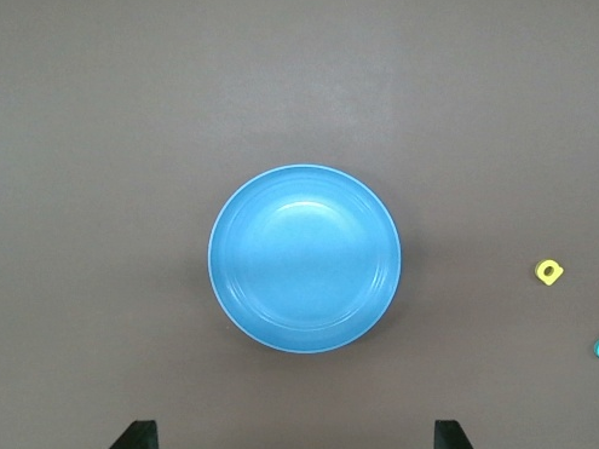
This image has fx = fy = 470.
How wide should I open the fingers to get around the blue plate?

From the image, the width of the blue plate is estimated at 0.196 m.

